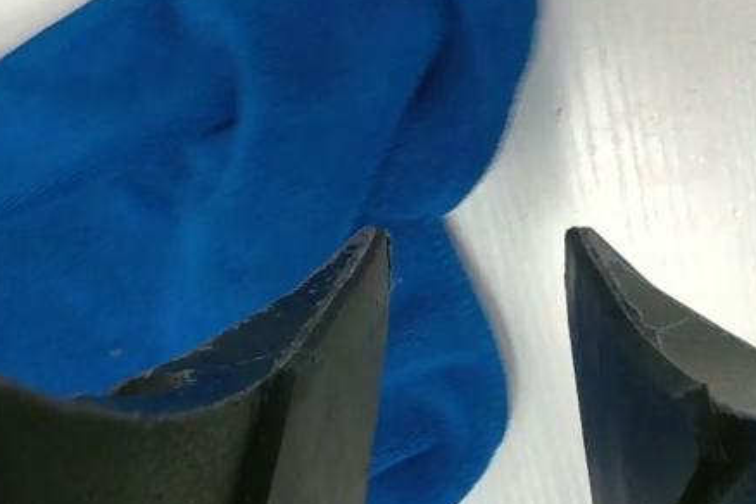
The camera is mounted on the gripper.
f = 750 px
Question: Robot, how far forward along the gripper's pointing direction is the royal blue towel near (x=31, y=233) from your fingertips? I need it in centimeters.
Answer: About 4.2 cm, forward only.

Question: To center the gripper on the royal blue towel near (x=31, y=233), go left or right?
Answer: My answer: left.

